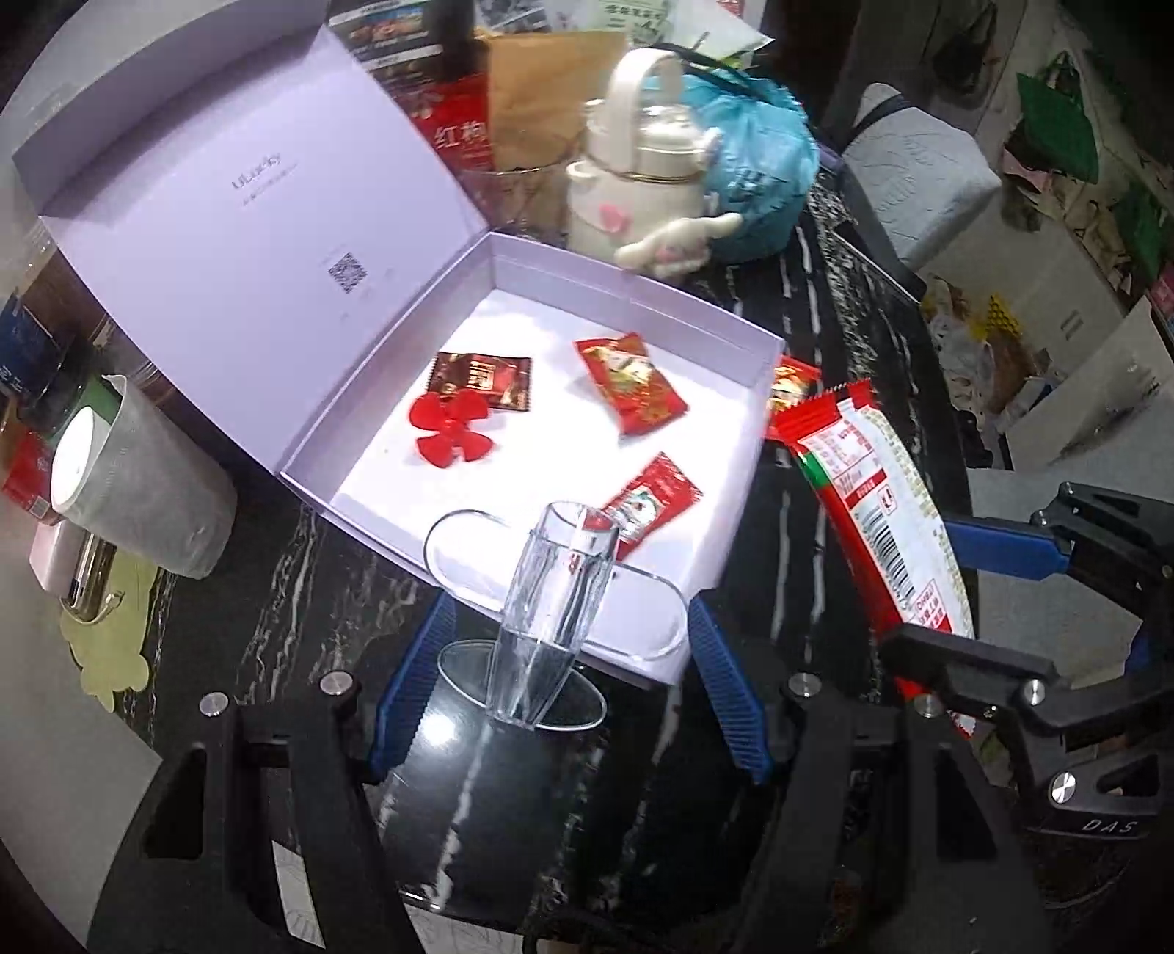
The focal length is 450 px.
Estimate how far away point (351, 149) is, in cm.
20.1
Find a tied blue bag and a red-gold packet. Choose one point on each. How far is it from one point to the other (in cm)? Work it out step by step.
Tied blue bag: at (764, 170), depth ≈ 27.2 cm
Red-gold packet: at (629, 382), depth ≈ 27.5 cm
Difference across the image ≈ 21.3 cm
Depth difference = 27.5 - 27.2 = 0.3 cm
Distance = √(difference across the image² + depth difference²) = √(21.3² + 0.3²) = 21.3 cm
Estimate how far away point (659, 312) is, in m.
0.29
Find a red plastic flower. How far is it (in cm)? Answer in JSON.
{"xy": [438, 415], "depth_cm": 25.2}
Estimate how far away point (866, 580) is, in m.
0.10
